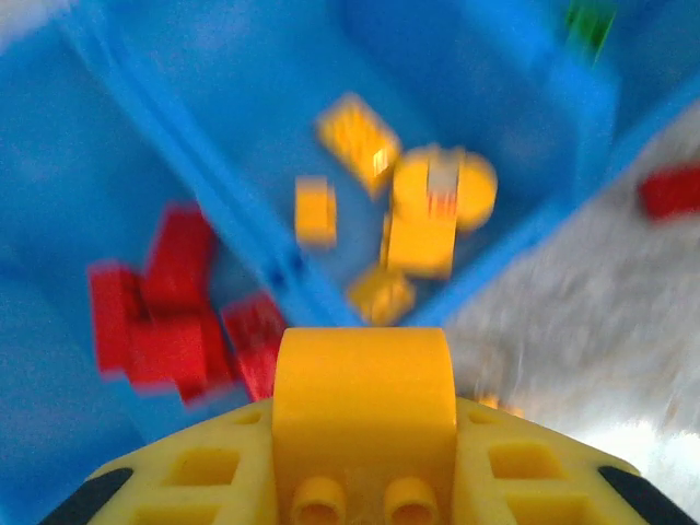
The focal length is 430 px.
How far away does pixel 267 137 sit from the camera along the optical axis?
0.990ft

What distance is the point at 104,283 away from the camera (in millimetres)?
252

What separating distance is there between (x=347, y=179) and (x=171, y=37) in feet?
0.438

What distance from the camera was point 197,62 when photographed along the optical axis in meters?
0.268

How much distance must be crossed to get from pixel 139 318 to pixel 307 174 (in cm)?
14.2

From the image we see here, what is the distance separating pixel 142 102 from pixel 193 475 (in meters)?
0.169

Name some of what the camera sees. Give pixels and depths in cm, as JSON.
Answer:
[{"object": "green lego", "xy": [591, 27], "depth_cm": 29.2}, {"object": "orange-yellow lego", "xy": [364, 405], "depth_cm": 7.0}]

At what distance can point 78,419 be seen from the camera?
0.794 feet

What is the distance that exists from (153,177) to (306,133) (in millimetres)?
111

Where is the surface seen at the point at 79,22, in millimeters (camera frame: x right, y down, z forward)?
(-124, -108, 191)

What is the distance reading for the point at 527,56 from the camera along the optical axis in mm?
192

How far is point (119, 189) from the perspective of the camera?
295 millimetres

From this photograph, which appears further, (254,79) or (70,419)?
(254,79)

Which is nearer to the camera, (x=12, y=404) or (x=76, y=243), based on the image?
(x=12, y=404)

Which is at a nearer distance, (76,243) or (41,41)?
(41,41)

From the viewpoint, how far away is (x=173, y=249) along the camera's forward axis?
0.842 feet

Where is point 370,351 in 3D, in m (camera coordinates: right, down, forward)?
(0.003, 0.016, 0.076)

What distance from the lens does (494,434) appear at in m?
0.072
